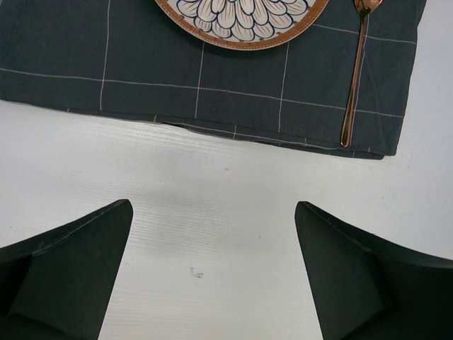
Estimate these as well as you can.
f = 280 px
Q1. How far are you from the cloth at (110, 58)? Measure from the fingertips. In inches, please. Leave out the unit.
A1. 8.4

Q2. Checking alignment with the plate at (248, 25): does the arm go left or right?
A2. right

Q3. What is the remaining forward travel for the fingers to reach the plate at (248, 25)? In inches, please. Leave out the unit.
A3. 8.8

